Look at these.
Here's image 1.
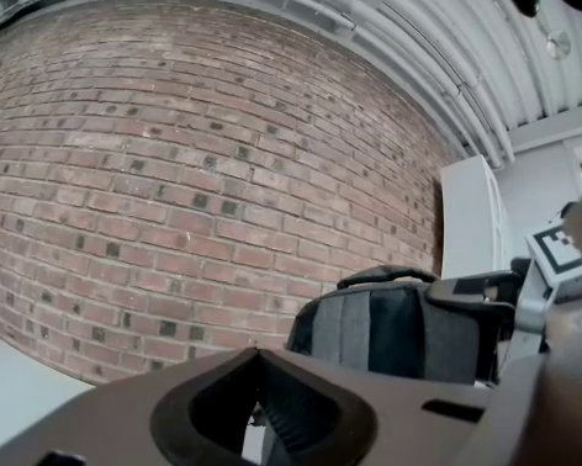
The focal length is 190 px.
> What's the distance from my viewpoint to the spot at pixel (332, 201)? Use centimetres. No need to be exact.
It's roughly 64 cm from the lens.
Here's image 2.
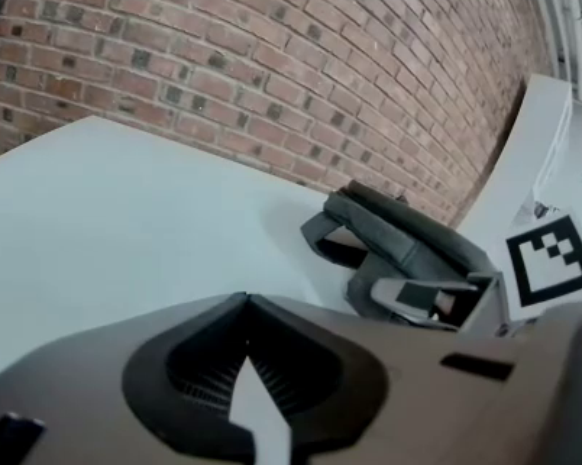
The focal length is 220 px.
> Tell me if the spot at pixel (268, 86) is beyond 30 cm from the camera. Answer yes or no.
yes
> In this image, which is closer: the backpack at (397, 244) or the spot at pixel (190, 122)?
It looks like the backpack at (397, 244) is nearer.
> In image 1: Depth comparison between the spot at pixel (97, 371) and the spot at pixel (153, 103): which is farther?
That's the spot at pixel (153, 103).
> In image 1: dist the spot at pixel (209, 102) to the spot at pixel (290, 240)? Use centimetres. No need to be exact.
approx 51 cm
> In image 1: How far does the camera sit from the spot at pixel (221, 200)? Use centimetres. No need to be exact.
Roughly 48 cm.
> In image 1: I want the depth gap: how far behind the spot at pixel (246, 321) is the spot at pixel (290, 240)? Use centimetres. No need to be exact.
Looks like 9 cm.
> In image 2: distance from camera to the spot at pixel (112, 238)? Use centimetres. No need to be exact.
It's roughly 19 cm from the lens.
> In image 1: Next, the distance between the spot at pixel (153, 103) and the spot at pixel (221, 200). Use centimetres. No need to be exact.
Best guess: 39 cm.
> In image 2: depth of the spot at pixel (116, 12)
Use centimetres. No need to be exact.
22 cm.
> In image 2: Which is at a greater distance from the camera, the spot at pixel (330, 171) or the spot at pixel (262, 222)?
That would be the spot at pixel (330, 171).
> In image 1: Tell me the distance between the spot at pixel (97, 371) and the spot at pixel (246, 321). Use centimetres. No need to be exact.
About 46 cm apart.
